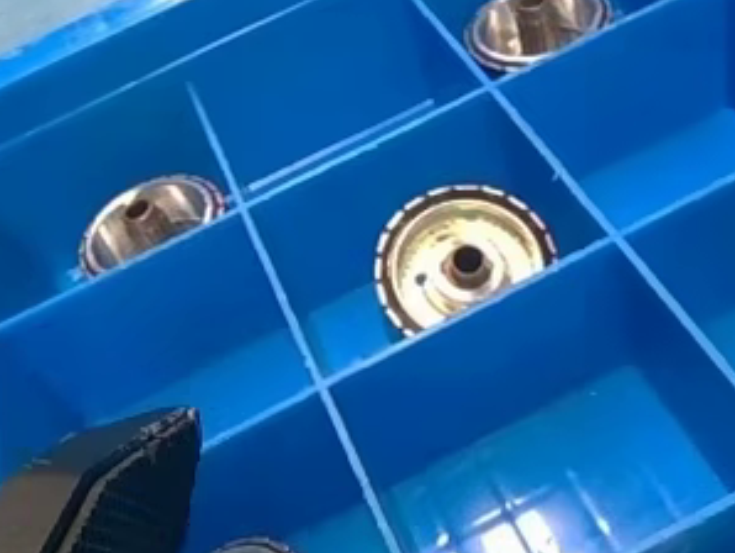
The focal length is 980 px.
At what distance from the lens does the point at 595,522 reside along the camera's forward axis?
0.548 feet

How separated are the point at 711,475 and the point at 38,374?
0.128 metres

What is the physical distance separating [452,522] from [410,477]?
12 mm

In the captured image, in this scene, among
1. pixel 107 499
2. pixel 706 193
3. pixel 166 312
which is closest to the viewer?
pixel 107 499

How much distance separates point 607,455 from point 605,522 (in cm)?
1.3

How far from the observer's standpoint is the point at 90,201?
0.229 metres

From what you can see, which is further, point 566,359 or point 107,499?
point 566,359

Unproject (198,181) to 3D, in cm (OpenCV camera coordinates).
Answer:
(-3.6, -2.0, 21.3)

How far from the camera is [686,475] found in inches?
6.55

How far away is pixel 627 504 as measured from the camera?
16.7cm

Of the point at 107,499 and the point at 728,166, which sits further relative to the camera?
the point at 728,166

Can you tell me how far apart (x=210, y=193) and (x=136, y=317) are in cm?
3.2

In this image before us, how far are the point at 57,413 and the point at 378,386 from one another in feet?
0.237

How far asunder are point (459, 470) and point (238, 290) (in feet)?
0.189

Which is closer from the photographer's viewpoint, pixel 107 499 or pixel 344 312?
pixel 107 499

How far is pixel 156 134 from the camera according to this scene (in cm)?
22.5

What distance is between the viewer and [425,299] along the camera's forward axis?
180mm

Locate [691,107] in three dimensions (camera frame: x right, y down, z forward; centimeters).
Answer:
(7.1, -3.7, 21.4)

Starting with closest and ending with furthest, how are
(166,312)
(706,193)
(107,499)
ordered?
(107,499) < (706,193) < (166,312)

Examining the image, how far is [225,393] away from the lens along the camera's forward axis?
205mm

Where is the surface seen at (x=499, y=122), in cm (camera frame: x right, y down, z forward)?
(2.6, -3.0, 19.4)

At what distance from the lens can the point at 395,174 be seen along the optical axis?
0.195 meters

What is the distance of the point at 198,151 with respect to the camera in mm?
230
